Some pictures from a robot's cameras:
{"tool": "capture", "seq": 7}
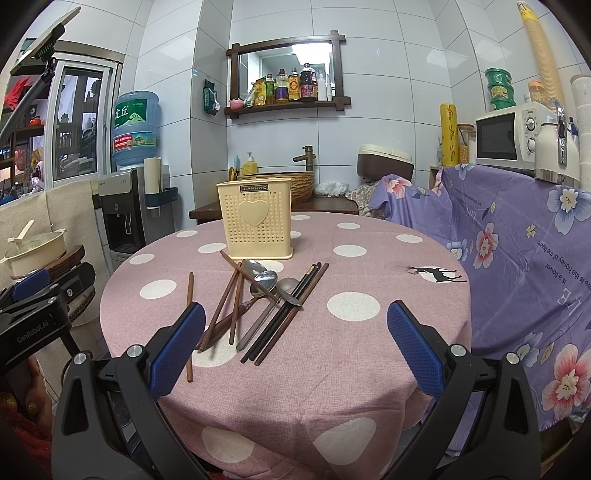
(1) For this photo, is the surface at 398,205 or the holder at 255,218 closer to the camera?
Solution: The holder at 255,218.
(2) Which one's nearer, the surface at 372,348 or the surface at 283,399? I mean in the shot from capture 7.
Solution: The surface at 283,399.
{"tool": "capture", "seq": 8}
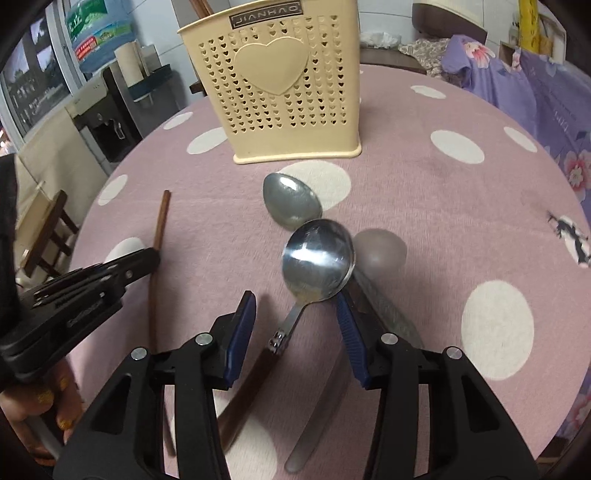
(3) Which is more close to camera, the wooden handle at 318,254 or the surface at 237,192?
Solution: The wooden handle at 318,254.
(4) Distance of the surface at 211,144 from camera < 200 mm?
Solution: No.
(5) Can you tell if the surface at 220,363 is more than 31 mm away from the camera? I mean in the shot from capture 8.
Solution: Yes.
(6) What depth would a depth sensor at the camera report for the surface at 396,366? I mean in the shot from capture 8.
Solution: 61 mm.
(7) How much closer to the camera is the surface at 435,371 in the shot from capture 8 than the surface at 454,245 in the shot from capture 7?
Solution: 747 mm.
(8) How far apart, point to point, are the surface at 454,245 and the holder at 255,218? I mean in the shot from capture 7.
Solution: 855 mm.
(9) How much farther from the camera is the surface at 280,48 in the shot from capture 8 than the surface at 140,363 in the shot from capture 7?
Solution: 66 mm.
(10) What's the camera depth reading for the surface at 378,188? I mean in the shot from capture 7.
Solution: 873 mm.
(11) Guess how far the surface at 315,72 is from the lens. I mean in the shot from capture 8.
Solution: 138 mm.
